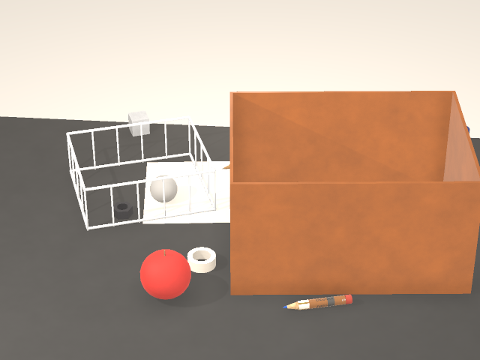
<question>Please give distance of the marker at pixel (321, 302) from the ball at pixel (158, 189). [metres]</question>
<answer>0.41 m</answer>
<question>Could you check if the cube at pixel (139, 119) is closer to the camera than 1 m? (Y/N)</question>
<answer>N</answer>
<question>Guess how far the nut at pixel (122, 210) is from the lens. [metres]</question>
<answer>2.23 m</answer>
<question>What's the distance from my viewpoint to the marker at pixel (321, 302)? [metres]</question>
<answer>2.01 m</answer>
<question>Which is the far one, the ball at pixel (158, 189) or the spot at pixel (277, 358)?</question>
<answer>the ball at pixel (158, 189)</answer>
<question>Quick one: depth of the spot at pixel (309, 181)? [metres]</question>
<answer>2.28 m</answer>
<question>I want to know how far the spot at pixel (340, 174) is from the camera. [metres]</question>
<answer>2.27 m</answer>
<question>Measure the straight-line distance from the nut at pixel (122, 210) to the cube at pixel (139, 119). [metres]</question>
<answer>0.30 m</answer>
